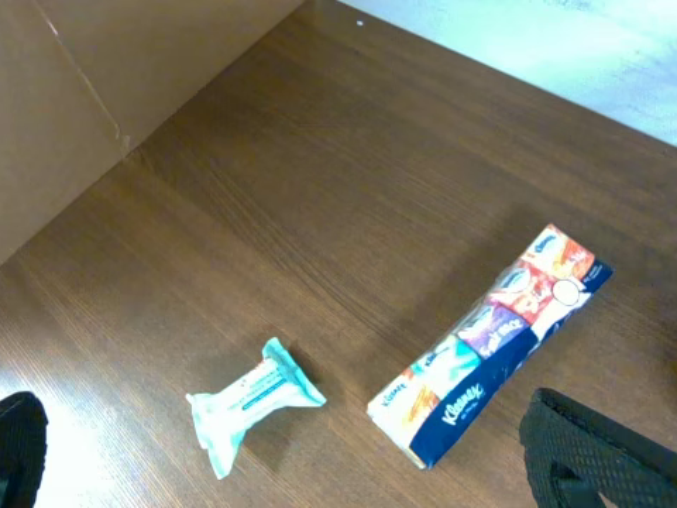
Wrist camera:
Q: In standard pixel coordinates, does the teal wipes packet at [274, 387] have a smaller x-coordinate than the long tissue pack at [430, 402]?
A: yes
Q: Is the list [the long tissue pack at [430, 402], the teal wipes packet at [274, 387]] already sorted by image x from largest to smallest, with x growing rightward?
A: yes
